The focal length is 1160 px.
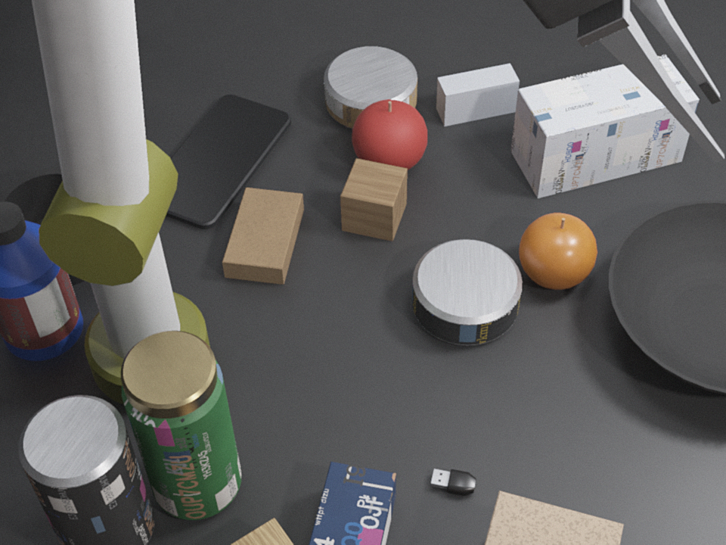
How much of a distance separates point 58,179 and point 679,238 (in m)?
0.51

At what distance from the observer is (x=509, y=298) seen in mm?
886

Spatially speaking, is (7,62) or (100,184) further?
(7,62)

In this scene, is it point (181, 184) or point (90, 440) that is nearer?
point (90, 440)

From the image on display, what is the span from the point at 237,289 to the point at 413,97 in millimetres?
252

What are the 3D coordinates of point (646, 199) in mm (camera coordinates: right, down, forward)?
(244, -63, 996)

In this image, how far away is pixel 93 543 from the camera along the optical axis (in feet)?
2.48

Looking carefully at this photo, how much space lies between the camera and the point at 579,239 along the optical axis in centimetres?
89.9

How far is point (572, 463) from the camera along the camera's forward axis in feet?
2.74

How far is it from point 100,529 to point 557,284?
394 mm

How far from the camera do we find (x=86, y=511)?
721 millimetres

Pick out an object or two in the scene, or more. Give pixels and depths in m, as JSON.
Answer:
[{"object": "plug", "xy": [454, 481], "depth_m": 0.817}, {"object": "block", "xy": [477, 94], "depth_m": 1.038}]

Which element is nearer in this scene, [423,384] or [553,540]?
[553,540]

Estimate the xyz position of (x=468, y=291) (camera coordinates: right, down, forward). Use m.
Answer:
(0.081, 0.015, 0.891)

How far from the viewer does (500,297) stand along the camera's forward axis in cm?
88.7

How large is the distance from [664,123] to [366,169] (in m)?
0.25

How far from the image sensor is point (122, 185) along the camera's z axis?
0.71 meters

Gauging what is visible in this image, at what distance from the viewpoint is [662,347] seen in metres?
0.89
